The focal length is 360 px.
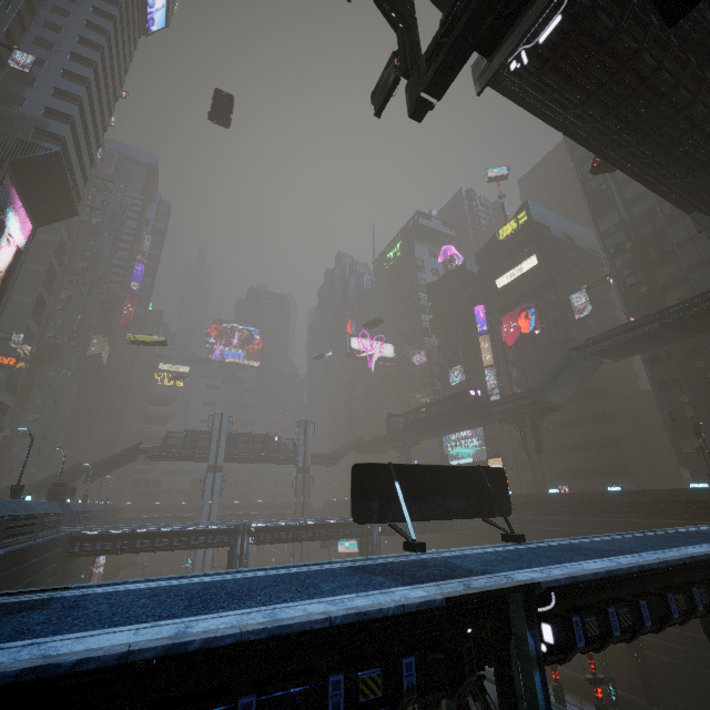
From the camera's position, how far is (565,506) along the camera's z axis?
33.4 m

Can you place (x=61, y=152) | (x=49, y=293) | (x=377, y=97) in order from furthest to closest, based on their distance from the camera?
(x=49, y=293) > (x=61, y=152) > (x=377, y=97)

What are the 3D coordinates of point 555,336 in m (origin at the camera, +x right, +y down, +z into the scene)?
(26.42, -2.42, 46.84)

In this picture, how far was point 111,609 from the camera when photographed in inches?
226

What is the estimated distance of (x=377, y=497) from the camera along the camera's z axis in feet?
42.3

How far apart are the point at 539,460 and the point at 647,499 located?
1256 centimetres

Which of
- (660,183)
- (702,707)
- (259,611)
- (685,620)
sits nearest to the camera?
(259,611)

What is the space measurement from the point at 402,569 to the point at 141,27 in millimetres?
78942

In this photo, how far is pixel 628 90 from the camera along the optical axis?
13.6 metres

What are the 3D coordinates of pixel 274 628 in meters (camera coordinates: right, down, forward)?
(-1.08, 3.66, 4.75)

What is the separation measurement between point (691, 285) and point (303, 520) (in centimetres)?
4418

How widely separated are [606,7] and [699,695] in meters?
38.4

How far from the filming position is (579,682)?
28266 mm

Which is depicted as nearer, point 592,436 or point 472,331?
point 592,436

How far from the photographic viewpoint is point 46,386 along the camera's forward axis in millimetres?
66125

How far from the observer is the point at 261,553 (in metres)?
76.2

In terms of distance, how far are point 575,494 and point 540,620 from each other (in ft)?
101

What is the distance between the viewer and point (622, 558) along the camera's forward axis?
9477 millimetres

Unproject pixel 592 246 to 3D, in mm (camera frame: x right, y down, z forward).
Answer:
(40742, -18519, 60781)

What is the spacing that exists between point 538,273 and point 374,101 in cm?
4798

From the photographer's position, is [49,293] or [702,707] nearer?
[702,707]

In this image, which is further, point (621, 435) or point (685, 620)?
point (621, 435)

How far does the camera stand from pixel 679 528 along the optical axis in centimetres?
1777
